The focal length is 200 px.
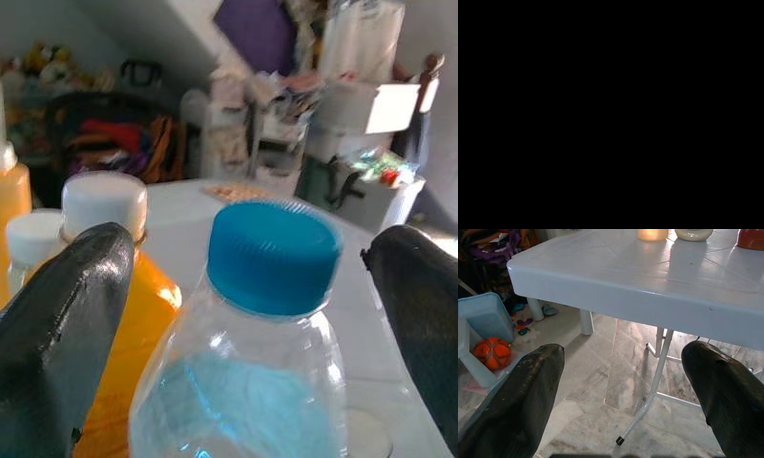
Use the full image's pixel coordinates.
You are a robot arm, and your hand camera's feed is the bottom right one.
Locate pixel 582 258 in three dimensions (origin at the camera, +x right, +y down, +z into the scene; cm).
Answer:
(-4.3, -12.3, 28.0)

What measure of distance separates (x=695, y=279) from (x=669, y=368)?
935mm

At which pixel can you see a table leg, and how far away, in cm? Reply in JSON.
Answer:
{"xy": [651, 396], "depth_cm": 81.6}

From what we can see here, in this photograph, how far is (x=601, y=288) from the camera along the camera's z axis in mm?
223

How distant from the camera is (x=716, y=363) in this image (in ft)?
0.243

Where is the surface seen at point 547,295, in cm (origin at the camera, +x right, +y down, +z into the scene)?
(-8.7, -6.5, 26.3)

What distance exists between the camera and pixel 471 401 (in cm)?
97.7

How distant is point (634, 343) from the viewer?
1.239m

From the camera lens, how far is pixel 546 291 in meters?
0.260

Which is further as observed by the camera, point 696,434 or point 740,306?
point 696,434

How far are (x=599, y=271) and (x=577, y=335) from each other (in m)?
1.086

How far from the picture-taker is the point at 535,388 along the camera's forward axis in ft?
0.215

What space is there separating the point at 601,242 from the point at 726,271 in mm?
218

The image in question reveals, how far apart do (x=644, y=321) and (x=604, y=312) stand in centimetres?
5.2

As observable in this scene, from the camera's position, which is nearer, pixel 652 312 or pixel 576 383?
pixel 652 312

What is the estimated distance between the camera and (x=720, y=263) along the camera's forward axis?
259 millimetres

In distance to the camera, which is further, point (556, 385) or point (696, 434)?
point (696, 434)

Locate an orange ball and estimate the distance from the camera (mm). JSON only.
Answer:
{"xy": [489, 351], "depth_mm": 1002}

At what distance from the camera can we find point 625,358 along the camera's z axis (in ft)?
3.770

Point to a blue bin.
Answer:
(484, 320)
